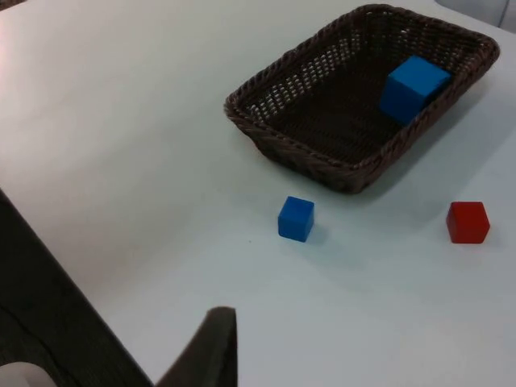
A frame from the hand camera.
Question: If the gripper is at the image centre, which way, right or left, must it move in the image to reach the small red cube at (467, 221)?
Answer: right

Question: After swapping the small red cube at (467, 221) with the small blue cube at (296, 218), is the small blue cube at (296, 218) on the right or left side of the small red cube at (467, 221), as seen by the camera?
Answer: right

